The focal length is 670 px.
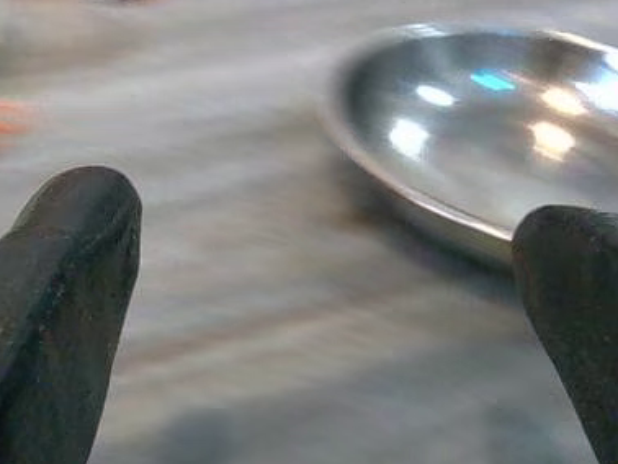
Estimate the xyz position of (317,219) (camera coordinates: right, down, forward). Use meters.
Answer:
(0.003, -0.004, 0.216)

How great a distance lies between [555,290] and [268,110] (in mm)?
191

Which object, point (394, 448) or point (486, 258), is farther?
point (486, 258)

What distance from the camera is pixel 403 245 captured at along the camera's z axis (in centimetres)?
20.8

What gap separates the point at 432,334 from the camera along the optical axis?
18.0 centimetres

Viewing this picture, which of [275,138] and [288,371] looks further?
[275,138]

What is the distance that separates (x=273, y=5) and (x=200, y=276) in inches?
9.19

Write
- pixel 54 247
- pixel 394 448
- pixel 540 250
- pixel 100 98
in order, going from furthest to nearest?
pixel 100 98 > pixel 394 448 > pixel 540 250 > pixel 54 247

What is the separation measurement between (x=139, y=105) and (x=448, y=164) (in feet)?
0.425

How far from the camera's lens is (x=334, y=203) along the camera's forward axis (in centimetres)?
22.2

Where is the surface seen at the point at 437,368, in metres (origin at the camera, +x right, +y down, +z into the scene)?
(0.032, 0.034, 0.172)

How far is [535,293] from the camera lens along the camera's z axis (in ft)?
0.338

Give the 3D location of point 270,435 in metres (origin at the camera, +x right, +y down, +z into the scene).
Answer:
(-0.009, 0.046, 0.154)

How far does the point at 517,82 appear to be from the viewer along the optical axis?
261 millimetres

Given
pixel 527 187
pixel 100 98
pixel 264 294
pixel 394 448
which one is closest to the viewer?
pixel 394 448

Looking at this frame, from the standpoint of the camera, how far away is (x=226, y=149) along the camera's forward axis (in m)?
0.246

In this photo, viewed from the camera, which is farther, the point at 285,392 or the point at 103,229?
the point at 285,392

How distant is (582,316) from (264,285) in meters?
0.114

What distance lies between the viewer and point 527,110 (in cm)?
25.6

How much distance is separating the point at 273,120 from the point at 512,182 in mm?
95

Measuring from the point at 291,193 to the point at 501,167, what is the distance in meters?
0.077

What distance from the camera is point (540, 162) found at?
0.796 feet

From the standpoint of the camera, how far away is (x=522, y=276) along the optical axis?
0.355 feet
